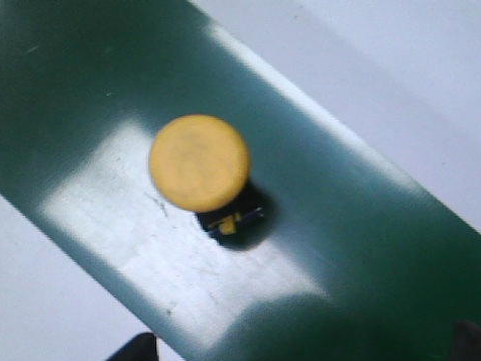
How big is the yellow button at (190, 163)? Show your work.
Actual span: about 3.7 cm
Edge pixels: (149, 163), (249, 163)
Span in pixels = 249 - 149 = 100 px
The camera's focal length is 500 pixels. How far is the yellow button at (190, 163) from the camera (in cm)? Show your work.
Distance = focal length * actual span / span in pixels = 500 * 3.7 / 100 = 18.5 cm
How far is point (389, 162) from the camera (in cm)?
26.2
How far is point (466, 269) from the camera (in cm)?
25.4
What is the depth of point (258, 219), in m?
0.258
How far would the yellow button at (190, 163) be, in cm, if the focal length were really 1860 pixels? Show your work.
Distance = focal length * actual span / span in pixels = 1860 * 3.7 / 100 = 68.8 cm
